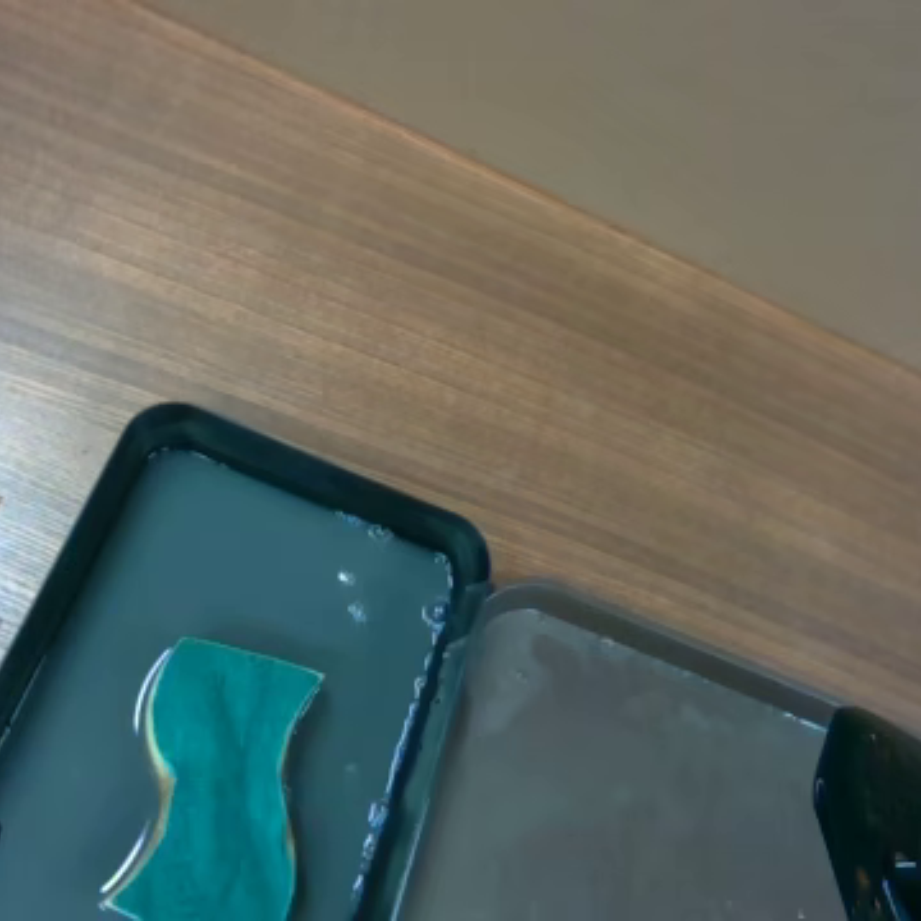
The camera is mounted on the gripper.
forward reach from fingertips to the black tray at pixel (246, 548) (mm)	282
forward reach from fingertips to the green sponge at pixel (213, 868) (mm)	159
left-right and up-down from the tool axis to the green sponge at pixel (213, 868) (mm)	left by 78 / down by 226
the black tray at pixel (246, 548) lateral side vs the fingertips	left
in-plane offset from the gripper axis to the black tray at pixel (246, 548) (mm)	left by 79 / down by 149
